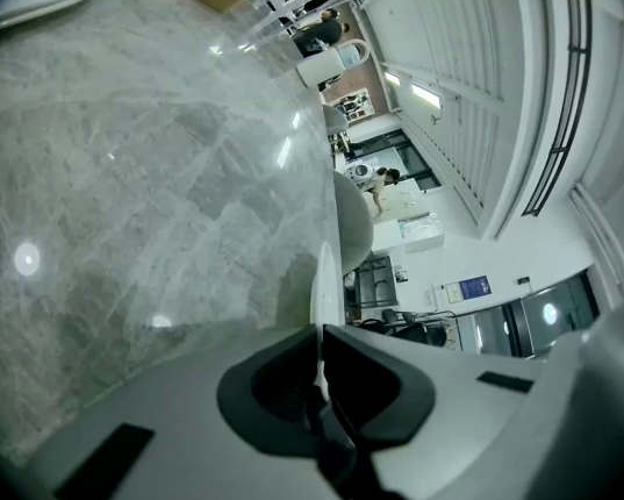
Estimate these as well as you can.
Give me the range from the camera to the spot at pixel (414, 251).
2644mm
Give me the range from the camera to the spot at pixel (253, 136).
151mm
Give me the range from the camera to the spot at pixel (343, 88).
3947mm
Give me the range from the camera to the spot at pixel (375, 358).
66mm
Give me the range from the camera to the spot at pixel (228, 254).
106mm
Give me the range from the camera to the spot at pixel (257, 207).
140mm
